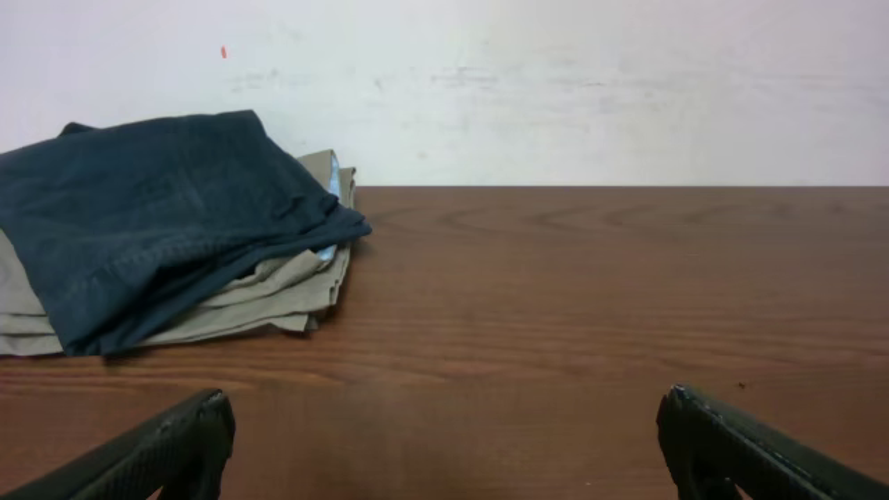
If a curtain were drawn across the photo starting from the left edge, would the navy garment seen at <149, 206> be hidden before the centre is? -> Yes
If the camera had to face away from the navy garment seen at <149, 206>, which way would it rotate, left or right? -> Right
